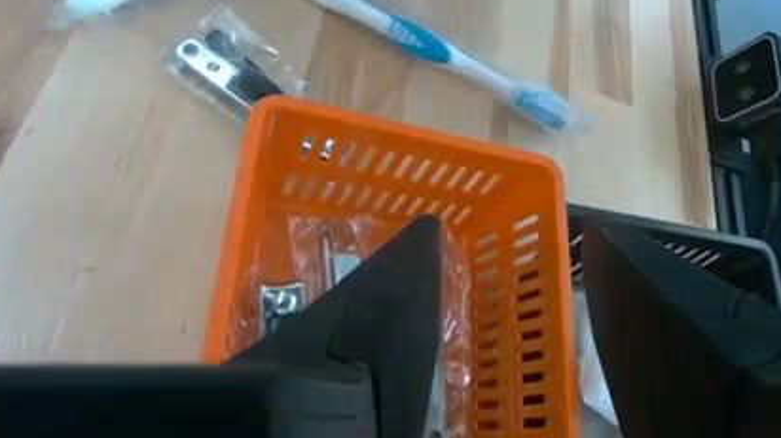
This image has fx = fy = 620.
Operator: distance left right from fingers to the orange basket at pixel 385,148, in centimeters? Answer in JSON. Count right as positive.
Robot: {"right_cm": -3.9}
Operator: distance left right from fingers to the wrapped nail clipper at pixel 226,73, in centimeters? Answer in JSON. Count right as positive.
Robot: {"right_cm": -11.0}
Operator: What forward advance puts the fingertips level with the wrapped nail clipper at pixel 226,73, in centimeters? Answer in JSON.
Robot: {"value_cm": 15.0}
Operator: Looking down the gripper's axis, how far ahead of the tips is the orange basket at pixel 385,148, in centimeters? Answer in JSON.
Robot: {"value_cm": 10.7}
